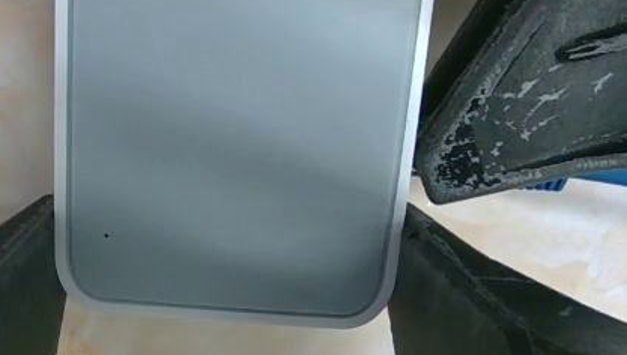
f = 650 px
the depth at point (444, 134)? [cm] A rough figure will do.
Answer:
13 centimeters
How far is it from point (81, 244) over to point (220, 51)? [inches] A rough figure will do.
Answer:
2 inches
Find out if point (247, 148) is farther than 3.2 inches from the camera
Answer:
yep
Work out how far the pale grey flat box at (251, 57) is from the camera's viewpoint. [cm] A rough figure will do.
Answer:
12 centimeters
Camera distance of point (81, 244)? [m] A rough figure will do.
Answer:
0.13 meters
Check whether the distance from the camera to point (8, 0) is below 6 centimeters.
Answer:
nope
